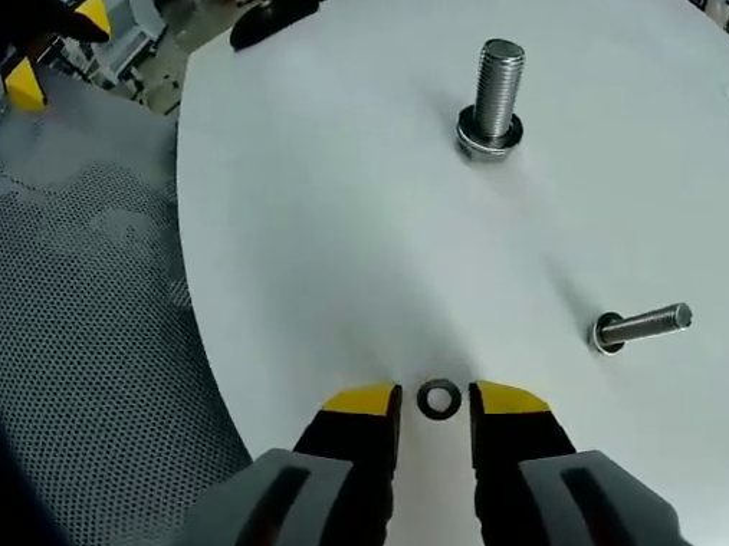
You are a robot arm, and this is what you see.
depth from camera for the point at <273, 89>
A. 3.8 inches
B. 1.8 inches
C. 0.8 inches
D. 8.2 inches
D. 8.2 inches
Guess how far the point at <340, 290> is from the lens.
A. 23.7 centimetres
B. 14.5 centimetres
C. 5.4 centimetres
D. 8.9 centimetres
B. 14.5 centimetres
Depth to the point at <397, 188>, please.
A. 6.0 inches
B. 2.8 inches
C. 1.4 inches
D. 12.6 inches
A. 6.0 inches
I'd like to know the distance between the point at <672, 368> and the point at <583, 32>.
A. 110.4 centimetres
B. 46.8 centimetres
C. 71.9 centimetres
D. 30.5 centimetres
D. 30.5 centimetres
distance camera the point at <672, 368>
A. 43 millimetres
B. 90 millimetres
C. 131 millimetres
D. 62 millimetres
B. 90 millimetres
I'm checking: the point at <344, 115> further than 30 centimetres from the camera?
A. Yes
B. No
B. No
